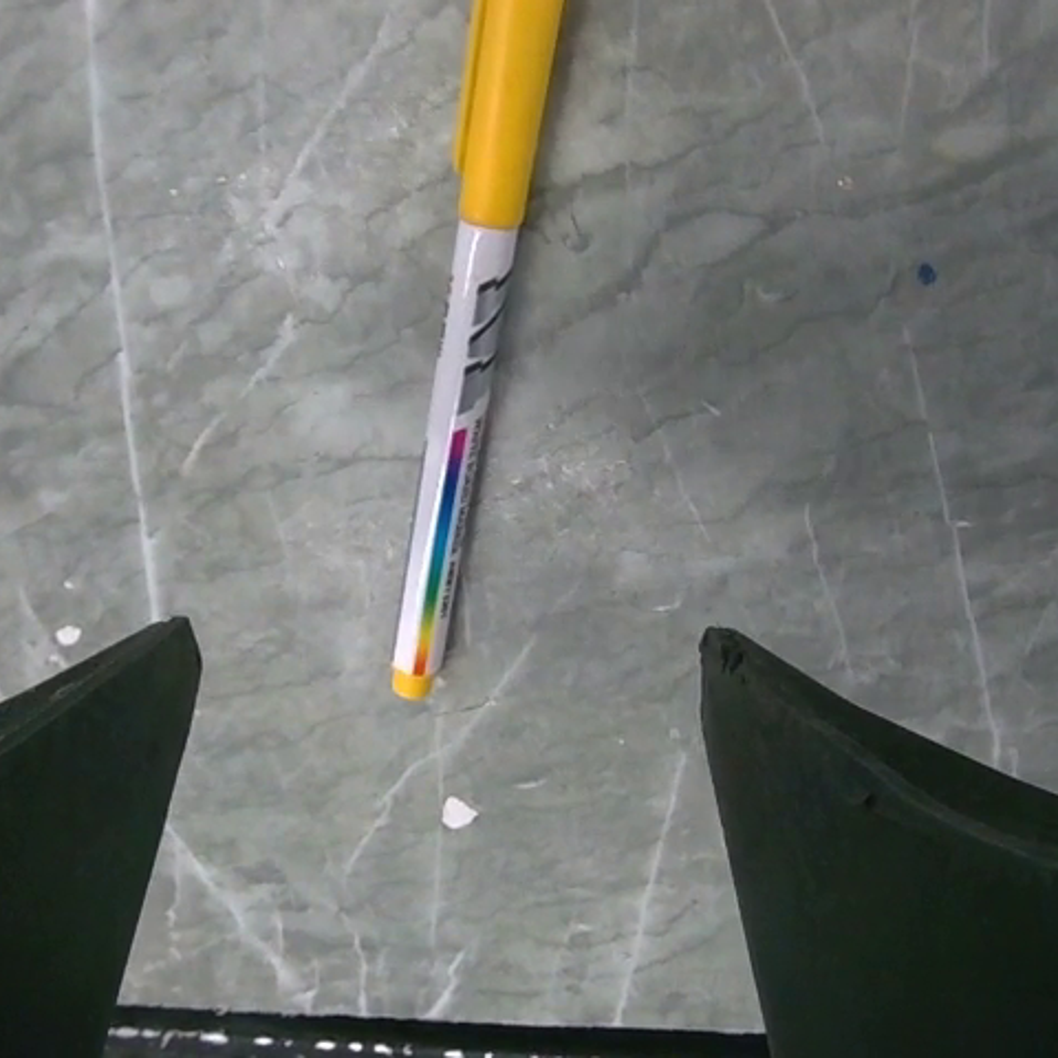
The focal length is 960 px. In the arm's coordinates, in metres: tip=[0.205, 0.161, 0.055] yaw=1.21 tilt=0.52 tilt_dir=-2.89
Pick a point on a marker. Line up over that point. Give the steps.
Marker: pixel (466, 419)
Spot straight below the gripper: (524, 521)
Gap right in the image ≈ -0.010 m
Gap up in the image ≈ 0.023 m
Image right, in the arm's axes = (cos(yaw), sin(yaw)) = (cos(1.21), sin(1.21)) = (0.353, 0.936)
Image up, in the arm's axes = (-sin(yaw), cos(yaw)) = (-0.936, 0.353)
Move = gap right * image right + gap up * image up = -0.010 * (0.353, 0.936) + 0.023 * (-0.936, 0.353) = (-0.025, -0.001) m
Goal = tip + move = (0.205, 0.161) + (-0.025, -0.001) = (0.180, 0.160) m
Distance to move = sqrt((-0.025)^2 + (-0.001)^2) = 0.025 m
Lined up before the move (within 0.02 m)? 0.025 >= 0.02, so no
